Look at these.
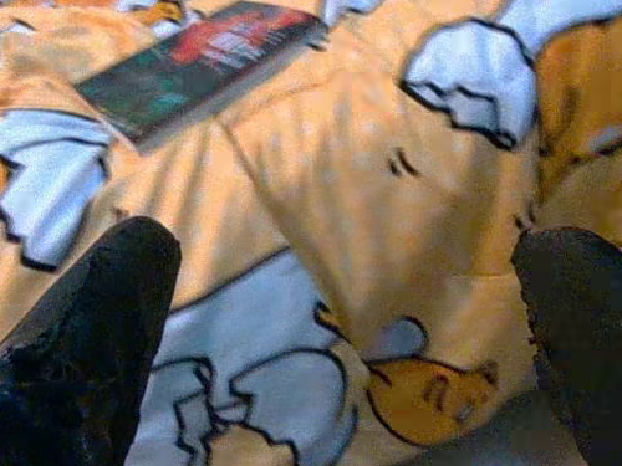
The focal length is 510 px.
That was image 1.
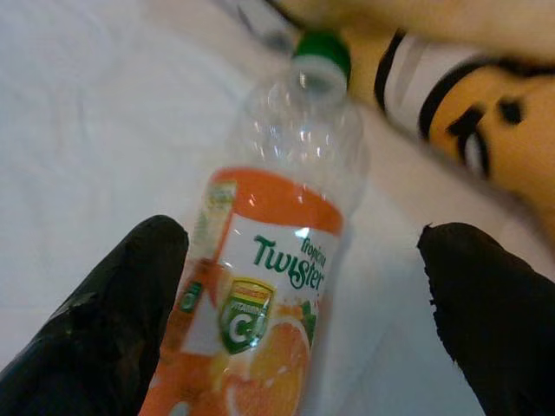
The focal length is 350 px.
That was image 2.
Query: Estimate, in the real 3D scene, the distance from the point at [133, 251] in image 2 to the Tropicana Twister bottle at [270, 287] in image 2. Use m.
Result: I get 0.047 m.
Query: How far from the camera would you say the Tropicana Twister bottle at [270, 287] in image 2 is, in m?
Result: I'd say 0.110 m.
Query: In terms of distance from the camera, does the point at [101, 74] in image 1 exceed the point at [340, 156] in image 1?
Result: Yes
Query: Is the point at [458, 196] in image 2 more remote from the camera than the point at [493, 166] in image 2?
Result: Yes
